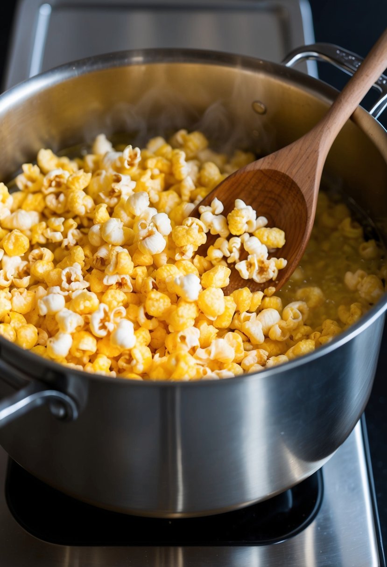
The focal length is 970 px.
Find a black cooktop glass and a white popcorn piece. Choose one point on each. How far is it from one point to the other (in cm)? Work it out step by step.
Black cooktop glass: pixel (142, 530), depth ≈ 63.2 cm
White popcorn piece: pixel (257, 268), depth ≈ 67.7 cm
Difference across the image ≈ 18.8 cm
Depth difference = 67.7 − 63.2 = 4.5 cm
Straight-line distance = √(difference across the image² + depth difference²) = √(18.8² + 4.5²) = 19.3 cm
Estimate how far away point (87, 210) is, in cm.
70.9
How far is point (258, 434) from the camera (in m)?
0.554
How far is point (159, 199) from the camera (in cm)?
72.8
